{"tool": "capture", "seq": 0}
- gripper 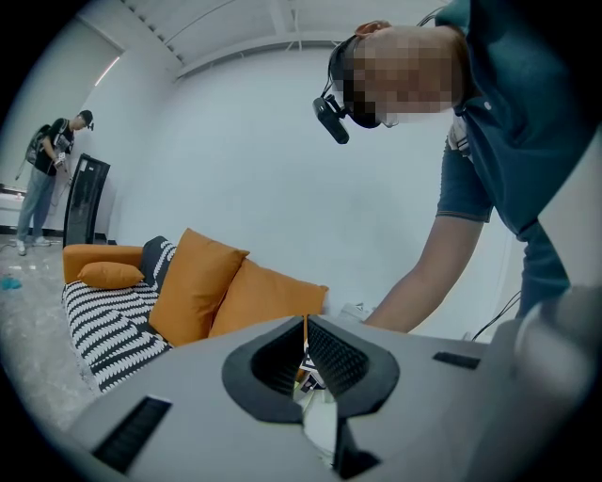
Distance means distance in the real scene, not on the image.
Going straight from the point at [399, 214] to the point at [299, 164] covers 54.7 cm.
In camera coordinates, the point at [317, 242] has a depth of 63.8 cm.
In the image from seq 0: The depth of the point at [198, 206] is 79.2 cm.
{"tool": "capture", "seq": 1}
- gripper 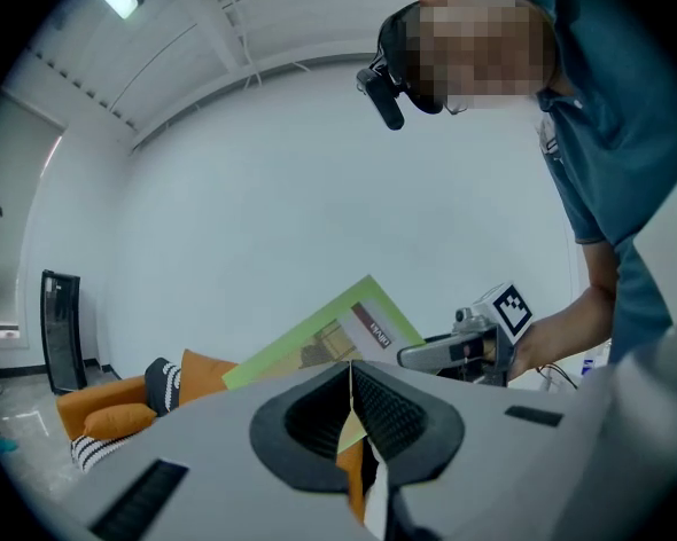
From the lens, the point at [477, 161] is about 67.2 cm away.
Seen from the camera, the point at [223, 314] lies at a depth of 74.0 cm.
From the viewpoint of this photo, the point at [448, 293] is 61.7 cm away.
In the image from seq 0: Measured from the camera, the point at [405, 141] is 57.3 cm away.
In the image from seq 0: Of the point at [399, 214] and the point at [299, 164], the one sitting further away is the point at [299, 164].
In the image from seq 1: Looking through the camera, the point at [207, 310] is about 76.2 cm away.
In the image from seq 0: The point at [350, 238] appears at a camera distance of 61.4 cm.
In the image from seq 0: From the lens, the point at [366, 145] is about 61.2 cm away.
